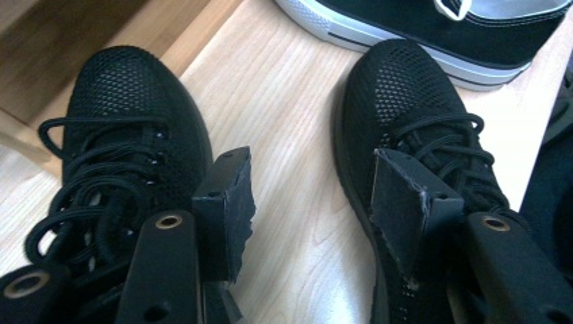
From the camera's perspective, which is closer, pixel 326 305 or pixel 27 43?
pixel 326 305

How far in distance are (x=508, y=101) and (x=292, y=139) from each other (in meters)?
0.196

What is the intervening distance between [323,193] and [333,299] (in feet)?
0.252

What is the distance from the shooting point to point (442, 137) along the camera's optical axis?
163 mm

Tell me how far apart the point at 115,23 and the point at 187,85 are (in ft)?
0.323

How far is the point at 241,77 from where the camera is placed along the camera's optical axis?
26.6 centimetres

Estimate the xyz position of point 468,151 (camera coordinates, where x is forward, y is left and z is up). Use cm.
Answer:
(16.0, -10.0, 0.6)

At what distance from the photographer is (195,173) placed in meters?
0.181

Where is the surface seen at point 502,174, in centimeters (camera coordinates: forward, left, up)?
(23.7, -17.6, -1.0)

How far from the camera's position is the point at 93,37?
0.895 feet

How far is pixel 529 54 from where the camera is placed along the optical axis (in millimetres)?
231

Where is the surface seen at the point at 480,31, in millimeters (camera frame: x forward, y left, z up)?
(227, -151, 102)

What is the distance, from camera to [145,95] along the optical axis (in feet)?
0.621

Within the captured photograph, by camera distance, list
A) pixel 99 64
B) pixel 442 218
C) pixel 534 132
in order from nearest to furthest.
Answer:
pixel 442 218
pixel 99 64
pixel 534 132

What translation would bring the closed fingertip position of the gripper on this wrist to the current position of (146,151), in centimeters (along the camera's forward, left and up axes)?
(4.3, 8.5, 1.3)

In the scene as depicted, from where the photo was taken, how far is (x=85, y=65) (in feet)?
0.662

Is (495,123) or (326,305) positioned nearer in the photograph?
(326,305)

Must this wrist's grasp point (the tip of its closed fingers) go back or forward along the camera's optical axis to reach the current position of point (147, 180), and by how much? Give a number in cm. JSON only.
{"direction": "forward", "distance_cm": 3.5}

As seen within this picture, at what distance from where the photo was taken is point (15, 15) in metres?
0.280

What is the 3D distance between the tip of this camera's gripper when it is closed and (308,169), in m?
0.126

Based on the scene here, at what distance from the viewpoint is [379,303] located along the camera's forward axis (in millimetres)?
184

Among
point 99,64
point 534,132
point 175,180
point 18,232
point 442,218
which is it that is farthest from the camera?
point 534,132

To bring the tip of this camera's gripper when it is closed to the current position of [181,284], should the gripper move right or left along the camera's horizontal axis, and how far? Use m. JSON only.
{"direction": "left", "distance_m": 0.029}

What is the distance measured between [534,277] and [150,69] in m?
0.224

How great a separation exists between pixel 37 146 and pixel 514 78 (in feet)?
1.328

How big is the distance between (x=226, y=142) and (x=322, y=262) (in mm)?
123

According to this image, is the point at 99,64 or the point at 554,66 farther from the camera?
the point at 554,66
